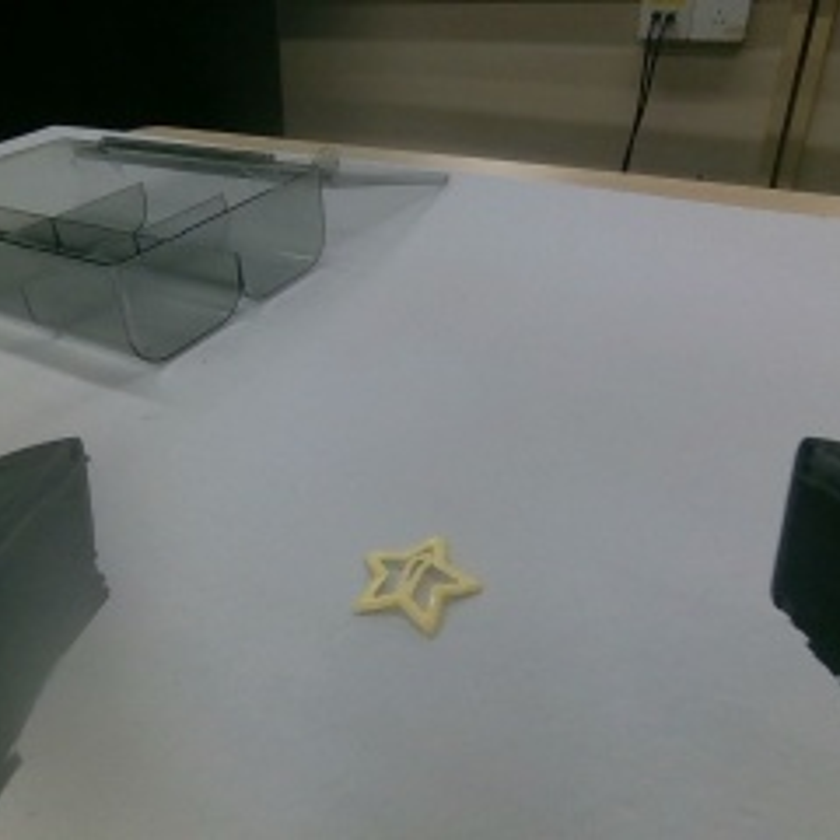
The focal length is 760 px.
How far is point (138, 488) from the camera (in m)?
0.22
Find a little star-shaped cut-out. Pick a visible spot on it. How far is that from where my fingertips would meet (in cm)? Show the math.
Where the fingertips would meet: pixel (423, 463), depth ≈ 11.2 cm
Little star-shaped cut-out: pixel (418, 579), depth ≈ 18.4 cm
Forward = object depth - fingertip depth = 18.4 - 11.2 = 7.2 cm
Right of the fingertips ≈ 0.5 cm
Down from the fingertips ≈ 3.2 cm
Total distance = √(forward² + right² + down²) = √(7.2² + 0.5² + 3.2²) = 7.9 cm
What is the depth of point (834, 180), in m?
1.23
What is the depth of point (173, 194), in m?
0.40
